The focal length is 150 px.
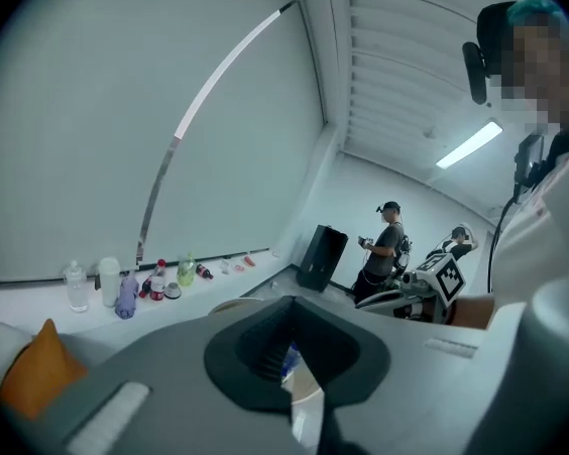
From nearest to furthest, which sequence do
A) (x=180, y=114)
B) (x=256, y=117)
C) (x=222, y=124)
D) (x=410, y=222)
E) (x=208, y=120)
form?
(x=180, y=114), (x=208, y=120), (x=222, y=124), (x=256, y=117), (x=410, y=222)

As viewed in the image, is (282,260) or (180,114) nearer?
(180,114)

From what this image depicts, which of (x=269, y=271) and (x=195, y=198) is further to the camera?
(x=269, y=271)

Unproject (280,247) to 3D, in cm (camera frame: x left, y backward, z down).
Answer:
(5.3, -221.4, 29.7)

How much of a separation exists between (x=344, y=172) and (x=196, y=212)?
2.99 metres

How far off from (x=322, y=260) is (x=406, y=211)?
201.1cm

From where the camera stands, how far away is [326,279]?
8.596 feet

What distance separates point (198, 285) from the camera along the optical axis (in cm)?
83.6

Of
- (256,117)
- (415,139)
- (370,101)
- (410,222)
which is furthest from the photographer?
(410,222)

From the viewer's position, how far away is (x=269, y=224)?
1.72 meters

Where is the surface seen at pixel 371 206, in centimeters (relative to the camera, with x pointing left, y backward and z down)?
(-174.7, -276.7, -42.7)

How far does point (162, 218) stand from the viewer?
0.61 metres

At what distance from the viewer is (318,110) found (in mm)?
1650

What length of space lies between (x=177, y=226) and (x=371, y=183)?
10.674 feet

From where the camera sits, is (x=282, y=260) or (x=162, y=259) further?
(x=282, y=260)

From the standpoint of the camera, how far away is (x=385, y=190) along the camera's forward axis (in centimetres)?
268.4

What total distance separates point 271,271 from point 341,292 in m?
1.70

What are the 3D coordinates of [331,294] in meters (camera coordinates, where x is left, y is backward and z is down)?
(-0.872, -2.640, 1.255)

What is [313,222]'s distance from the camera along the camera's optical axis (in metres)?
3.11

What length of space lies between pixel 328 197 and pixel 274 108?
231.2 cm

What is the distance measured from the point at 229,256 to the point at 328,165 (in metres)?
2.27

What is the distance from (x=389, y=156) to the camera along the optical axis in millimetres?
2573

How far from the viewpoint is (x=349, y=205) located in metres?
2.90
